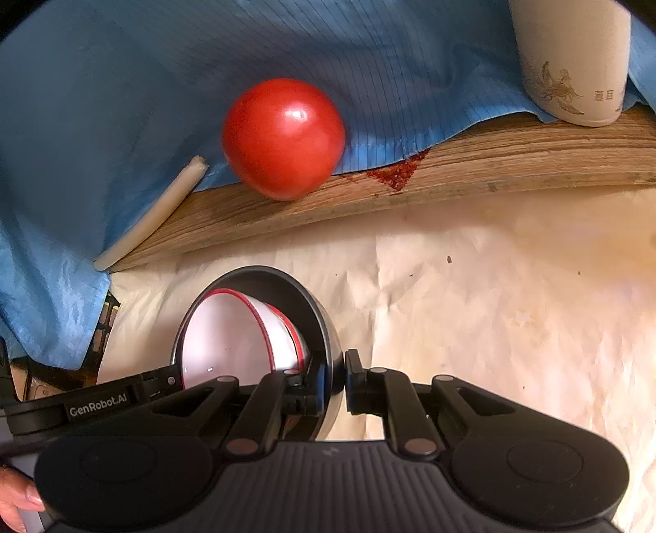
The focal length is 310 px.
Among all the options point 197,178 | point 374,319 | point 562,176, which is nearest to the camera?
point 562,176

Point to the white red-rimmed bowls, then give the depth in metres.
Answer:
[230,345], 0.162 metres

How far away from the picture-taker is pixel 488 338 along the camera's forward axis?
0.533 ft

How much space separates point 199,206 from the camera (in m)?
0.24

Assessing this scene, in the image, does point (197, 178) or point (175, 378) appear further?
point (197, 178)

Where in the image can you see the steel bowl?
(324, 324)

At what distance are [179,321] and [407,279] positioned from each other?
251 mm

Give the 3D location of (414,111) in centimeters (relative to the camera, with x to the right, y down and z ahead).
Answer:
(4.8, -10.2, 15.5)

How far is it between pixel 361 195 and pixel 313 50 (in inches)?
3.53

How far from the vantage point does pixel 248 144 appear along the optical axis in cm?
14.1

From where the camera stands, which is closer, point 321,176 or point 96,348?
point 321,176

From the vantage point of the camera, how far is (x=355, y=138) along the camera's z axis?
0.545 ft

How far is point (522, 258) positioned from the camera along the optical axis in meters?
0.17

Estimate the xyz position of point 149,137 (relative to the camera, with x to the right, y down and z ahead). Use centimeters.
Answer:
(-16.5, -13.2, 21.2)

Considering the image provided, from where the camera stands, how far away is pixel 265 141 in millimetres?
138

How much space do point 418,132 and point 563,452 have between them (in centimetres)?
16.0

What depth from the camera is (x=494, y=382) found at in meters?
0.15

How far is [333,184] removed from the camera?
173 millimetres

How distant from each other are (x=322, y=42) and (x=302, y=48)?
0.01m

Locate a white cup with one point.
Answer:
[574, 62]
